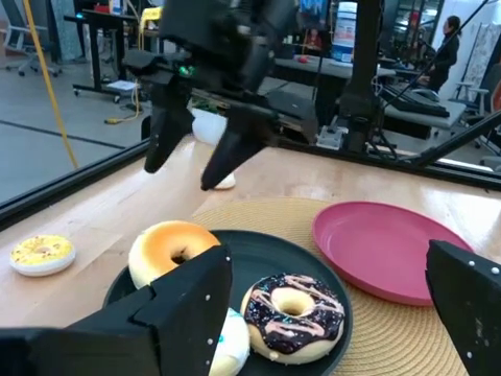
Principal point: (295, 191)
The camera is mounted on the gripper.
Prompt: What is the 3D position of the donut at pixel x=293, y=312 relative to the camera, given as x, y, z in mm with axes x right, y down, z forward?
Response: -1, 97, 271

